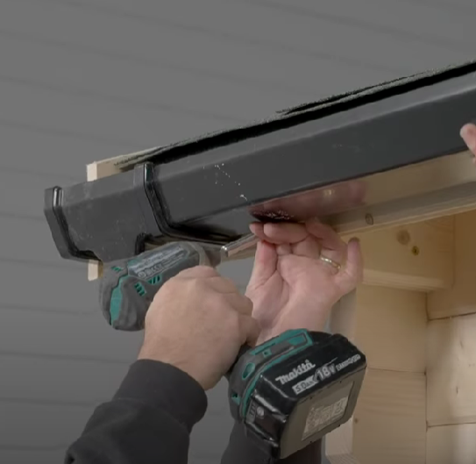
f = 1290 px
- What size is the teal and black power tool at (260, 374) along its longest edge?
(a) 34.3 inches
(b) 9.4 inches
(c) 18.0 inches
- (b) 9.4 inches
